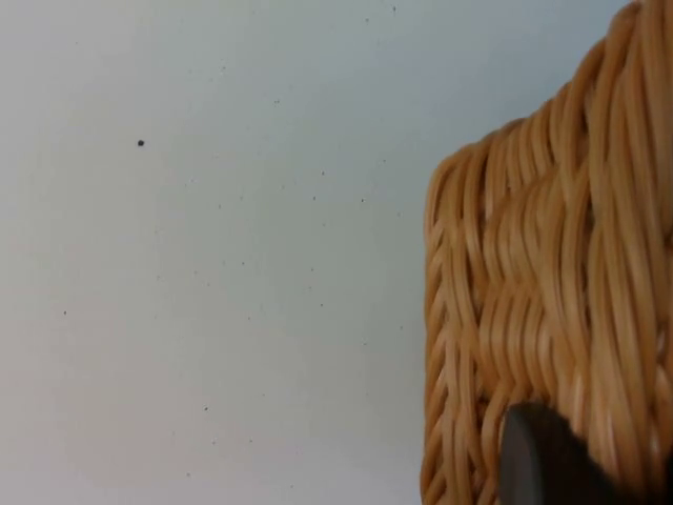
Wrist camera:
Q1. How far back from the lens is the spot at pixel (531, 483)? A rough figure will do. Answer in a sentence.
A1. It's 9 cm away.

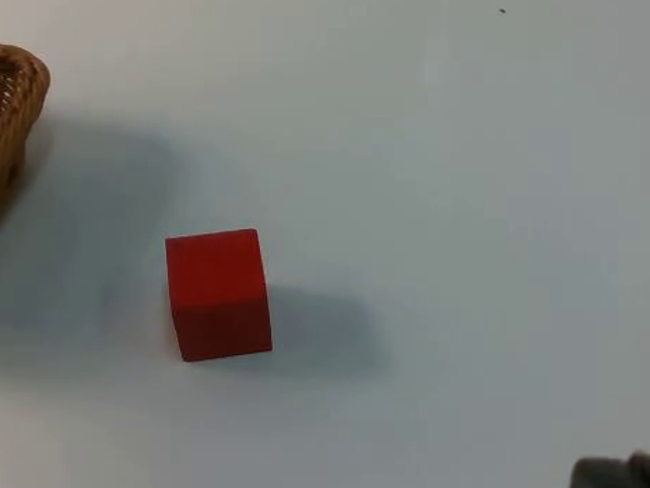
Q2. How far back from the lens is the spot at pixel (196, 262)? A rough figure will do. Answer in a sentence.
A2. It's 44 cm away.

